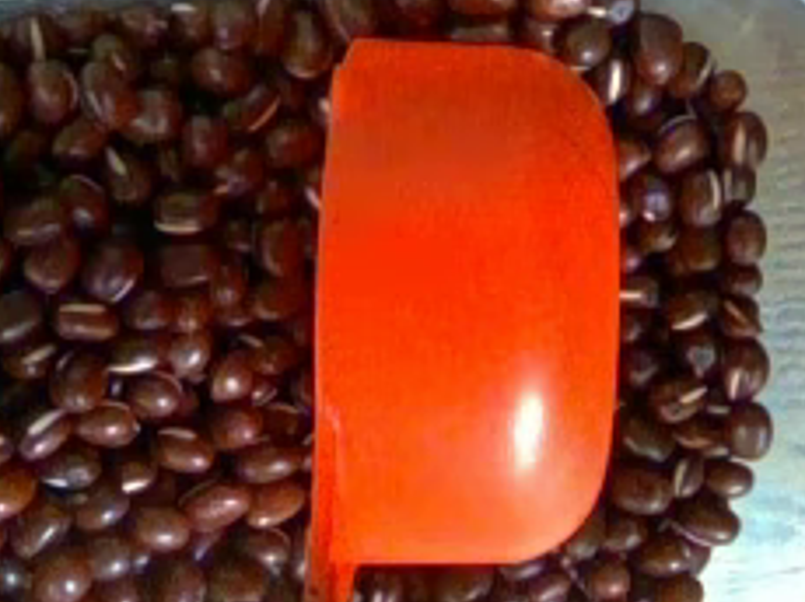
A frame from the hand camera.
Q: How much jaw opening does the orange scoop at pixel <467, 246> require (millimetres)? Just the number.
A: 30
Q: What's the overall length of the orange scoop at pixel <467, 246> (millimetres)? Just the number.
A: 53
